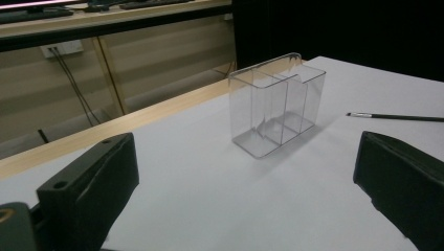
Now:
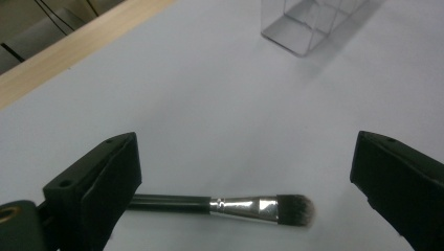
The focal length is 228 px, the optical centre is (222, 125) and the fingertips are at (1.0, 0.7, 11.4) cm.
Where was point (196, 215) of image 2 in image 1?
out of view
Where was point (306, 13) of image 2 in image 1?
[266, 129]
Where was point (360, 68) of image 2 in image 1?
[301, 171]
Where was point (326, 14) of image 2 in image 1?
[282, 131]
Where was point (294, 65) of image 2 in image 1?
[252, 164]
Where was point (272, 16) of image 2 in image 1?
[242, 129]
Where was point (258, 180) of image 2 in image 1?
out of view
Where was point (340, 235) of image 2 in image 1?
out of view
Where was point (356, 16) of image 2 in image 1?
[304, 135]
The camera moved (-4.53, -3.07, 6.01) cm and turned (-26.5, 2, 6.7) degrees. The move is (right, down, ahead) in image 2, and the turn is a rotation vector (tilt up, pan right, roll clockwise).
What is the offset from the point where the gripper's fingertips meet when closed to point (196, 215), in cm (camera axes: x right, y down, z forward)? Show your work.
Same point in image 1: out of view, so can't triangulate
Depth ~ 16.4 cm
Right of the camera = (x - centre x) * depth / focal length = (196 - 222) * 16.4 / 228 = -1.9 cm
Down from the camera = (y - centre y) * depth / focal length = (215 - 125) * 16.4 / 228 = 6.5 cm
From the fingertips = (right, down, depth) - fingertips = (-1.9, 6.5, 16.4) - (1.0, 0.7, 11.4) = (-2.9, 5.8, 5.0) cm
Between the fingers? no
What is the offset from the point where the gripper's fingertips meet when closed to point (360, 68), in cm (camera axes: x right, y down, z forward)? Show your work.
Same point in image 1: (301, 171)
Lens distortion: small
Corrected for the turn = (301, 171) rotated by (26.5, -2, -6.7) degrees = (292, 54)
Parallax in x = 292 - 360 = -68 px
Pixels from centre = 292 - 222 = 70 px
Depth = (focal length * move right - pixels from centre * move ahead) / parallax = (228 * (-4.53) - 70 * 6.01) / (-68) = (-1032.84 - 420.7) / (-68) = -1453.54 / (-68) = 21.4 cm
Right of the camera ~ 13.2 cm
Down from the camera ~ -5.4 cm
From the fingertips = (right, down, depth) - fingertips = (13.2, -5.4, 21.4) - (1.0, 0.7, 11.4) = (12.2, -6.1, 10.0) cm
Between the fingers? no
